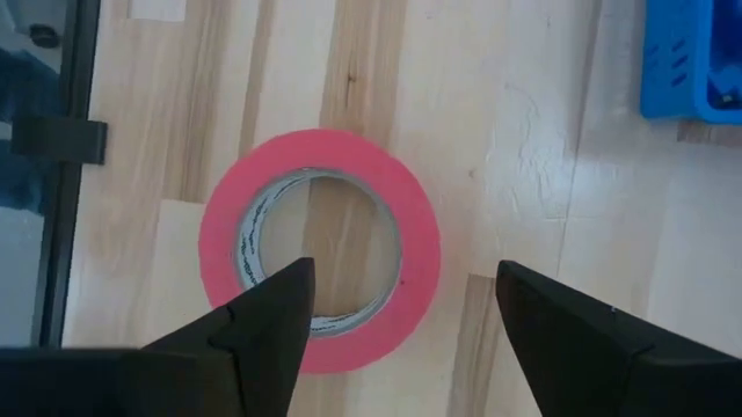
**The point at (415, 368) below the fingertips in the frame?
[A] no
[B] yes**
[B] yes

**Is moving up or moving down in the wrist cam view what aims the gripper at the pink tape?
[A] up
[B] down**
[A] up

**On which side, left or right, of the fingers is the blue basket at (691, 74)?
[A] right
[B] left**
[A] right

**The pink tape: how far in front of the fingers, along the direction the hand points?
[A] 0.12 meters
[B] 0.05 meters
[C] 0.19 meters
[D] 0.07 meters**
[D] 0.07 meters

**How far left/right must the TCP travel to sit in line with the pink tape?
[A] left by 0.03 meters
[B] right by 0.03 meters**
[A] left by 0.03 meters

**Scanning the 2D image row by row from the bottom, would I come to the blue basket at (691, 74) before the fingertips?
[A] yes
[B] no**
[B] no

